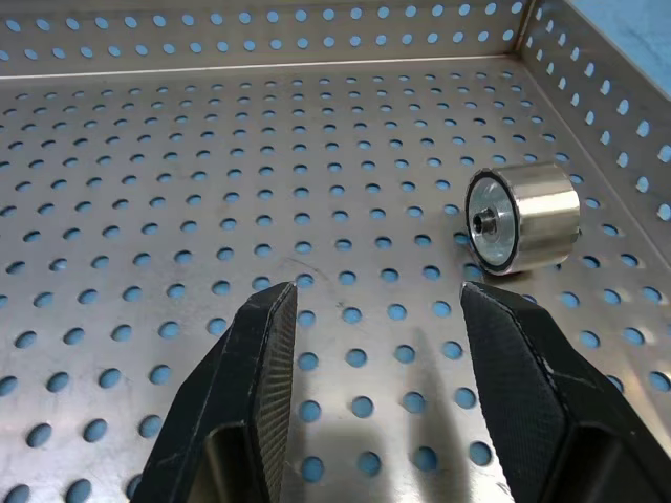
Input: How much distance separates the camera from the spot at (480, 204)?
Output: Somewhere near 0.147 meters.
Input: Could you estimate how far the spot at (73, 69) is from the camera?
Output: The camera is 0.236 meters from the spot at (73, 69).
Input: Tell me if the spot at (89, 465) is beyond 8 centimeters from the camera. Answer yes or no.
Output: Yes
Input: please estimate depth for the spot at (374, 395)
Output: It's 0.123 meters away.
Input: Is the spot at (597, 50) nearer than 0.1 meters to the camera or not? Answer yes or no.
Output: No
